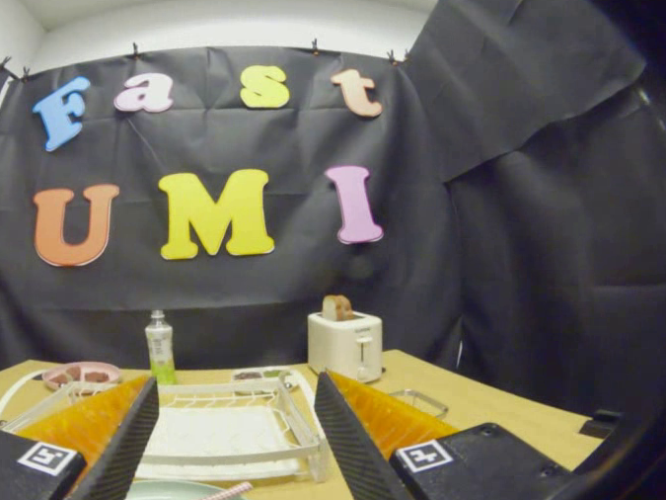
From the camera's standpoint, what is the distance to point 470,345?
3.509ft

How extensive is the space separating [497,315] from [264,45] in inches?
58.71

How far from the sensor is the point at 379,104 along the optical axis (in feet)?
3.909

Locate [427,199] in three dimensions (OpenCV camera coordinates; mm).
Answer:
(370, -214, 1160)

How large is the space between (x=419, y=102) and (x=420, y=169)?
1.242ft

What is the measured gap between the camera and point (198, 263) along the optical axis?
3.018ft

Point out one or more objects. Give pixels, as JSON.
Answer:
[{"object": "bench", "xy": [487, 403]}]

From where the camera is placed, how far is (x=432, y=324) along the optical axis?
1.101 meters

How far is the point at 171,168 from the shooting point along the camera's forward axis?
3.034ft

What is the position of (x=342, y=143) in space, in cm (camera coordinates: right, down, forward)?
(5.6, -44.4, 112.3)

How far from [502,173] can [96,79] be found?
1549 millimetres

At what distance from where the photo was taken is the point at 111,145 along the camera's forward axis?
857 mm

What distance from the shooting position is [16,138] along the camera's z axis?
684mm

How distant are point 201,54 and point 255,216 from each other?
0.851m

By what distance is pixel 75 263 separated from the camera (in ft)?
2.549

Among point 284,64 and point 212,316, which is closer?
point 212,316

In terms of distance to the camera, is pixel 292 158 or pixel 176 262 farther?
pixel 292 158
